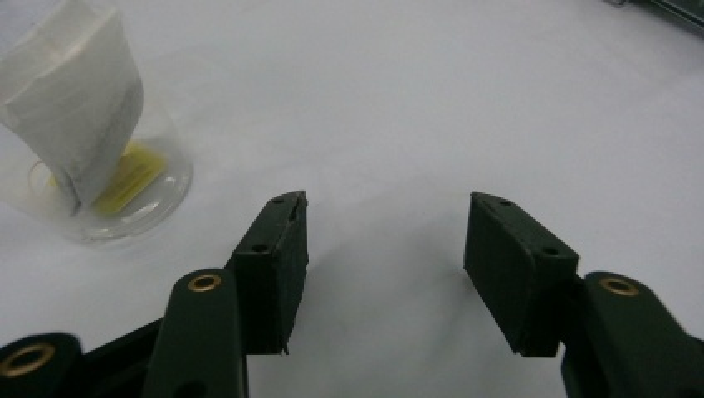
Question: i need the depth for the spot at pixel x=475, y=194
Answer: 9.4 centimetres.

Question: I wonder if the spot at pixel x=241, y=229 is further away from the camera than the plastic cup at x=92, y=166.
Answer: Yes.

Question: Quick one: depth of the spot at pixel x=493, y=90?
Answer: 16.1 centimetres.

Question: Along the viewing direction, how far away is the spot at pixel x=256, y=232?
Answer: 7.7 centimetres.

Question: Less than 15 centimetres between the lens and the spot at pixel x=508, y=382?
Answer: Yes.

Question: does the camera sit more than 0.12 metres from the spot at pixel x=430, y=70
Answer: Yes.

